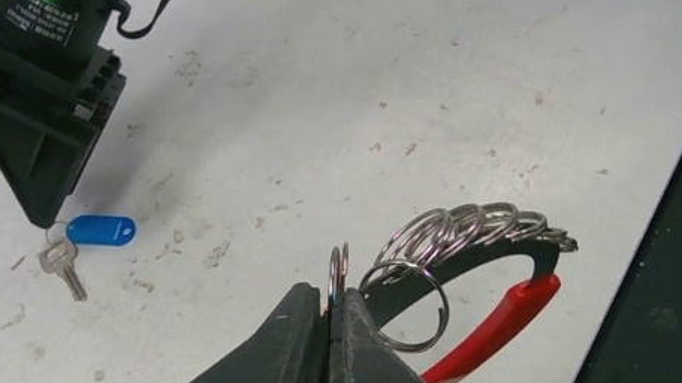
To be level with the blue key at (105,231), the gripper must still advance 0.189 meters.
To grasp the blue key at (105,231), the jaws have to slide left.
